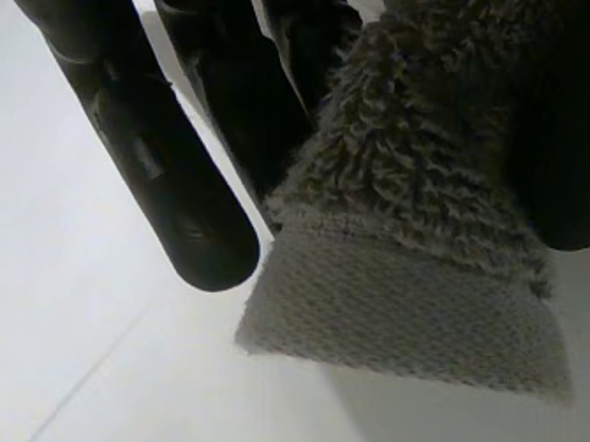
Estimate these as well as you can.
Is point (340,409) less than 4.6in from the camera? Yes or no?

no

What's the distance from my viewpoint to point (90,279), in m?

approximately 0.319m

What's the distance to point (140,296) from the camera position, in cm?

approximately 29.1cm

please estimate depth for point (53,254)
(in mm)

approximately 348mm

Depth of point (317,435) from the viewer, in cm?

approximately 20.5cm

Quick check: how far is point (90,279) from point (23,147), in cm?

approximately 14.0cm

